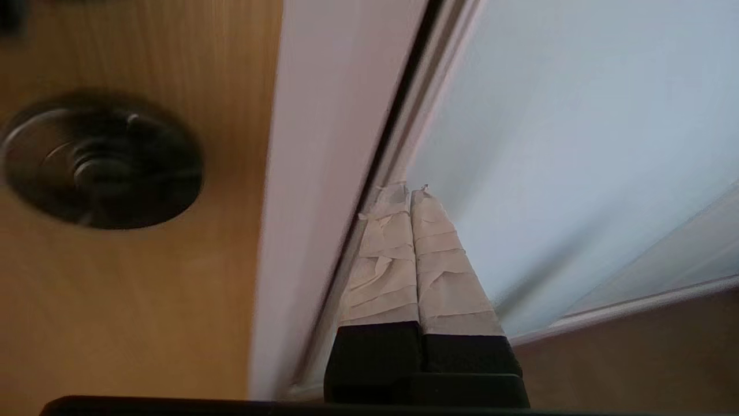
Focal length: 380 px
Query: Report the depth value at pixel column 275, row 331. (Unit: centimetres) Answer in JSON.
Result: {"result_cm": 50.8}
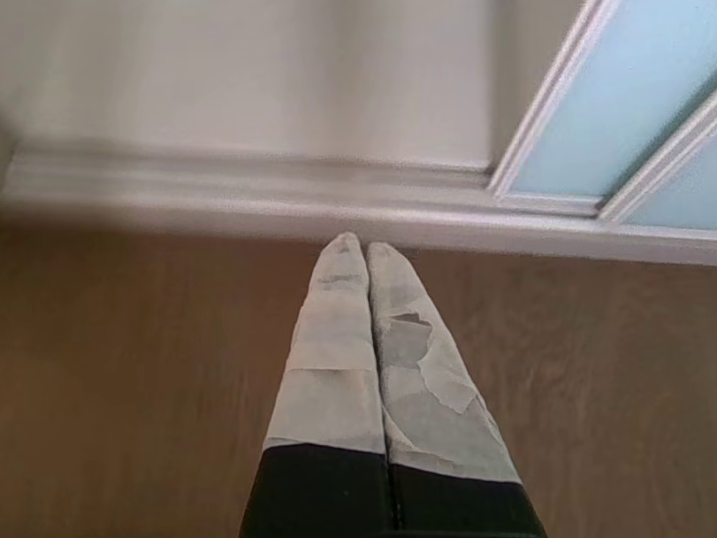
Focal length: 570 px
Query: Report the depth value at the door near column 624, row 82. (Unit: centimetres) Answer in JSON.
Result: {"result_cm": 62.1}
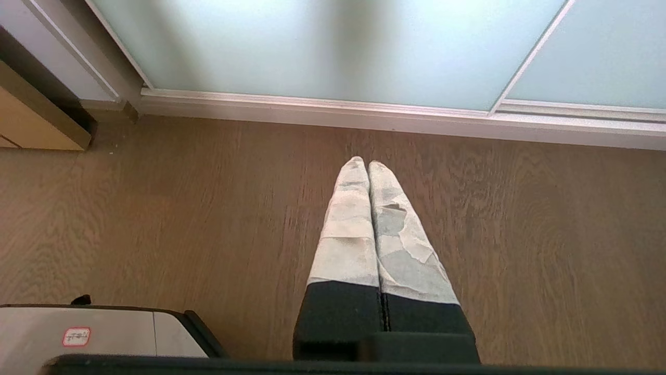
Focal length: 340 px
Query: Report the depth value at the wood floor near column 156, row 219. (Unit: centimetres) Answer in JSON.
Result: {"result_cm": 74.7}
